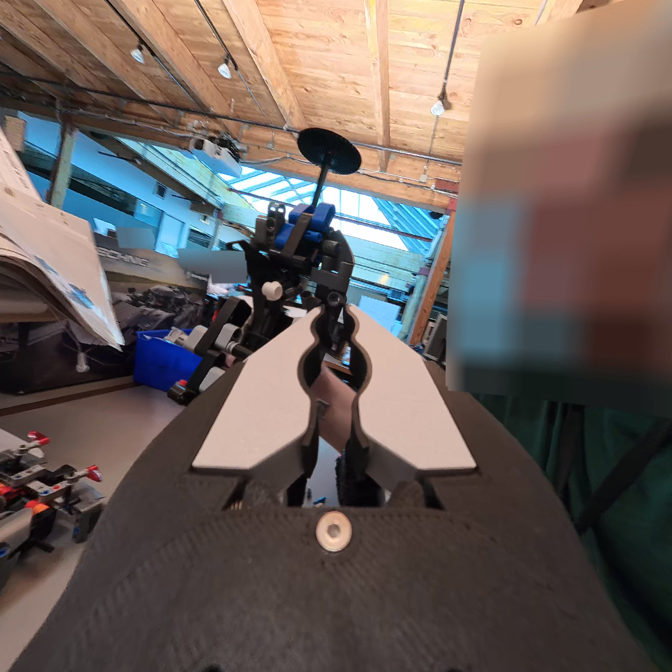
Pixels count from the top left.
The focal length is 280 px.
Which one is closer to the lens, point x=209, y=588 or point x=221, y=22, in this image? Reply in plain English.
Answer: The closer one is point x=209, y=588.
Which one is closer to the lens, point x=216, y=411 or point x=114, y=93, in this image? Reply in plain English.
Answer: The closer one is point x=216, y=411.
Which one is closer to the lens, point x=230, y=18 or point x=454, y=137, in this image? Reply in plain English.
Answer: The closer one is point x=230, y=18.
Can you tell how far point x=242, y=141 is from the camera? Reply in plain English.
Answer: Its depth is about 15.1 feet.
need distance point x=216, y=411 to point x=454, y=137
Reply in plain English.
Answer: They're about 14.6 feet apart.
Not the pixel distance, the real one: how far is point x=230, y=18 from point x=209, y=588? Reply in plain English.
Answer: Looks like 14.2 feet.
